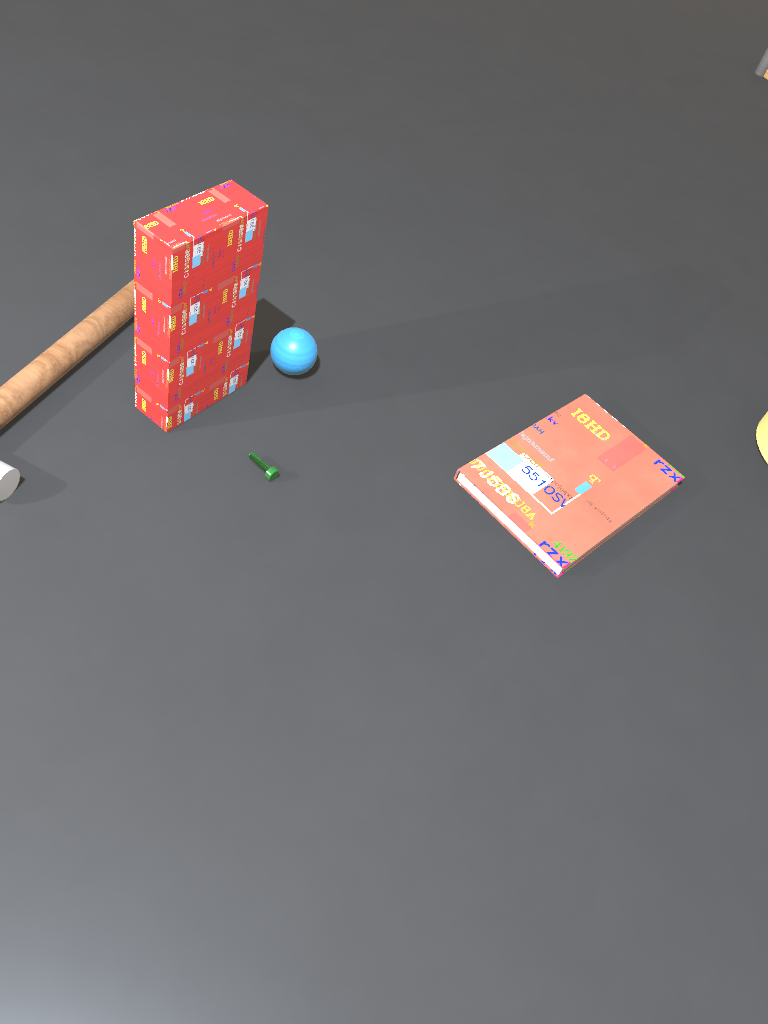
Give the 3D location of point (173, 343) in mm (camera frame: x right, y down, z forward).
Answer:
(-160, -128, 673)

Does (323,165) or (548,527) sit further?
(323,165)

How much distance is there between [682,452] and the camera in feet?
2.852

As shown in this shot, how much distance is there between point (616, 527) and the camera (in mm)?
768

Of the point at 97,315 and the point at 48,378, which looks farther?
the point at 97,315

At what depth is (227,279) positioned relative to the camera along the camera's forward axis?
67.7cm

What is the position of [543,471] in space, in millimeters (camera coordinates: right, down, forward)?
(143, -36, 792)

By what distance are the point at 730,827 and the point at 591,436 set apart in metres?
0.363

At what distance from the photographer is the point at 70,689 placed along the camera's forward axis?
59.0 cm

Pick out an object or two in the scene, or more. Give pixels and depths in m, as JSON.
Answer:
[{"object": "box", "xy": [195, 300], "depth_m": 0.661}, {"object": "bolt", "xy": [264, 467], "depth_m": 0.734}]

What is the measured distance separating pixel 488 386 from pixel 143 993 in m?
0.592

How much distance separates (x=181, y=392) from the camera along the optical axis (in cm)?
72.4

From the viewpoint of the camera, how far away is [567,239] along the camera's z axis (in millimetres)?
1066

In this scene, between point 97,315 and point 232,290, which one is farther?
point 97,315

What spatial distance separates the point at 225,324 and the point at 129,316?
140 mm

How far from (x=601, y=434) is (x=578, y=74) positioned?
0.803 meters

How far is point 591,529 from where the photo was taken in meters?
0.761

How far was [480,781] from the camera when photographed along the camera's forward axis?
611 millimetres
